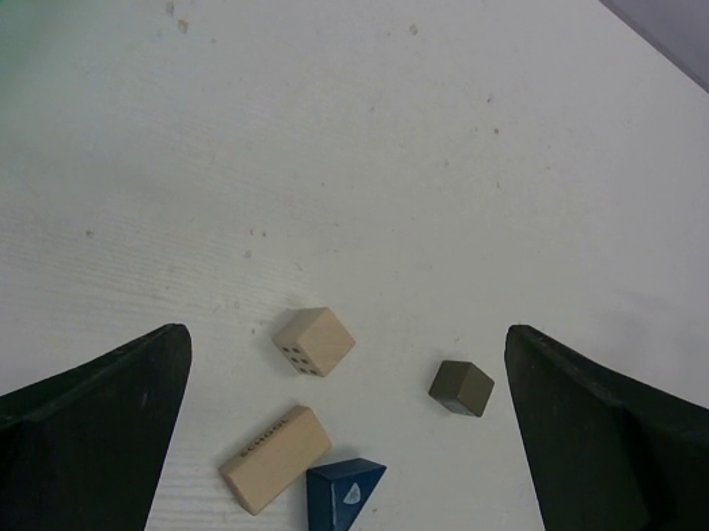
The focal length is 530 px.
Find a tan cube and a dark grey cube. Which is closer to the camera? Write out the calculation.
Tan cube: pixel (313, 341), depth ≈ 29.8 cm
Dark grey cube: pixel (463, 388), depth ≈ 36.0 cm
Compare the depths: 29.8 < 36.0
Answer: tan cube
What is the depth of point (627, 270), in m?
0.55
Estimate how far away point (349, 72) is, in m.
0.37
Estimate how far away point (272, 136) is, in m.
0.33
